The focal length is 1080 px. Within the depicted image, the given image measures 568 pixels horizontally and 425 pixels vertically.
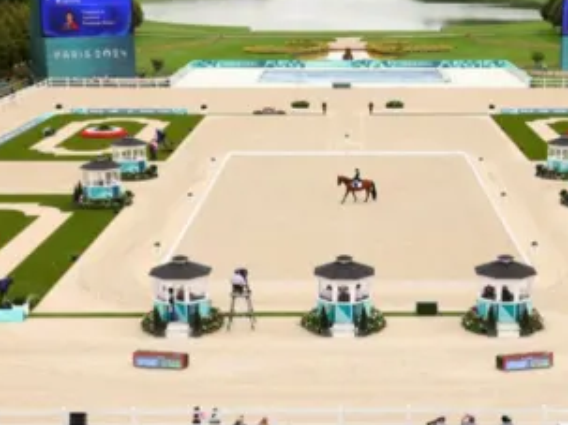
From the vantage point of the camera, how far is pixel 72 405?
2705cm

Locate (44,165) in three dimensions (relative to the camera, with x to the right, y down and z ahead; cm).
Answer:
(-1290, -252, 5976)

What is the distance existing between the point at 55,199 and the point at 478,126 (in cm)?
3171

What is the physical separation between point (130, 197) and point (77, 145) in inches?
667

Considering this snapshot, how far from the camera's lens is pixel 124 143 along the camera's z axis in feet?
185

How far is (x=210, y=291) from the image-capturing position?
36.0m

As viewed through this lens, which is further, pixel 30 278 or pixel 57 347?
pixel 30 278

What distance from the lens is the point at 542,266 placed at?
38.2 metres

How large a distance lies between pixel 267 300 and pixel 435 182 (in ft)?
66.5

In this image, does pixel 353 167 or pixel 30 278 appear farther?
pixel 353 167

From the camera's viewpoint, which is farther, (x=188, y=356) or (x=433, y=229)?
(x=433, y=229)

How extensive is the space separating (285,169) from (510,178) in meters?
11.7

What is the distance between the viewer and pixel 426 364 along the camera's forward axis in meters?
29.3

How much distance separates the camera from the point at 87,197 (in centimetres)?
4943

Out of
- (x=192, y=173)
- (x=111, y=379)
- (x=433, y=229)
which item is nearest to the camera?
(x=111, y=379)

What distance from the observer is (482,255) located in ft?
129

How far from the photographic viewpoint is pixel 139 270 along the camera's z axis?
38.8 metres

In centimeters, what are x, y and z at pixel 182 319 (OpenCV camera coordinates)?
(-299, 317, 3248)

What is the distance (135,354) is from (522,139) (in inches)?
1645

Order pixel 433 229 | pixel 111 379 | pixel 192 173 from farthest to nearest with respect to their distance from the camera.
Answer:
pixel 192 173 → pixel 433 229 → pixel 111 379

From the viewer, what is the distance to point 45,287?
36.9m

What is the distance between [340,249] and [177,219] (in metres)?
8.59

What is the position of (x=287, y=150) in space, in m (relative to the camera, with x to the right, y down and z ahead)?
(0.23, -3.57, 62.90)
